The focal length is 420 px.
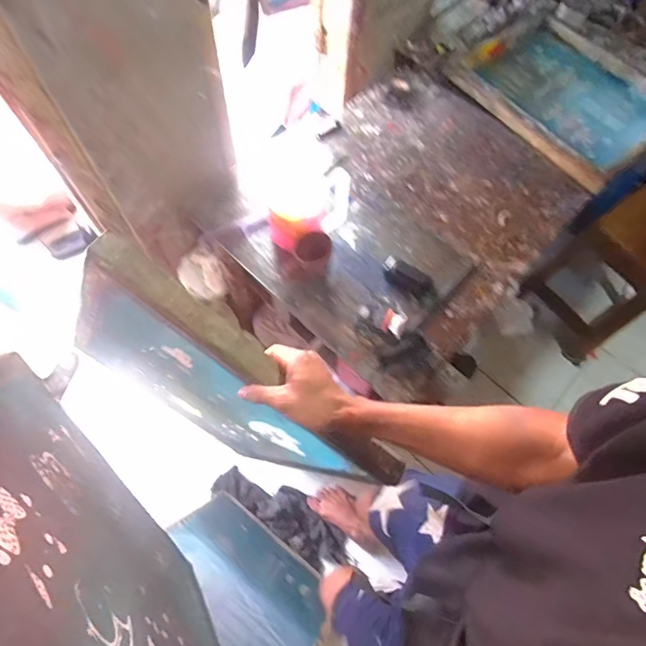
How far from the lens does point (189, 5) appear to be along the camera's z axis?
700 millimetres

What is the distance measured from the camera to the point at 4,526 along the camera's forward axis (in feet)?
0.88

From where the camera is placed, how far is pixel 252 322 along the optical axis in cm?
139.8

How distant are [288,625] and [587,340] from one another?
137.5 cm

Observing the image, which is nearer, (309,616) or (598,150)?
(309,616)

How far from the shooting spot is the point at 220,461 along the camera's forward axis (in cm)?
145.7

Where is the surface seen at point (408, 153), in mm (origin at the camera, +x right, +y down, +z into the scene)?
(224, -446, 1098)

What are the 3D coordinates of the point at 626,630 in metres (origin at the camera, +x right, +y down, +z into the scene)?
(0.143, 0.145, 0.197)

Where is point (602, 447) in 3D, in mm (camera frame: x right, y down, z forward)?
(198, 88, 296)

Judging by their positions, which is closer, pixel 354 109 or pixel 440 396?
pixel 354 109

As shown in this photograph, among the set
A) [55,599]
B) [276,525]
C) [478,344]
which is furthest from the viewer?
[478,344]

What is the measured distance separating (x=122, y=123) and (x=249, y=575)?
101.4 cm

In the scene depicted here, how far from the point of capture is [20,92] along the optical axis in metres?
0.61

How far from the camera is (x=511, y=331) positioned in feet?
3.79

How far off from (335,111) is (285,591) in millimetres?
1384

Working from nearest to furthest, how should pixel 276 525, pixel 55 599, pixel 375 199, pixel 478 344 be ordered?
1. pixel 55 599
2. pixel 375 199
3. pixel 276 525
4. pixel 478 344

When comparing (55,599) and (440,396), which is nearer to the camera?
(55,599)

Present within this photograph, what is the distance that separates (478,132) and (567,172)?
262 millimetres

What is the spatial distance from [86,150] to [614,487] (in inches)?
34.53

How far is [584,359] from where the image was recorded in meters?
1.58

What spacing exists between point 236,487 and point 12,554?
1.14 metres

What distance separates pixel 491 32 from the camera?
1329 mm

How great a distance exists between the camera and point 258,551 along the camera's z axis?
1.12 metres
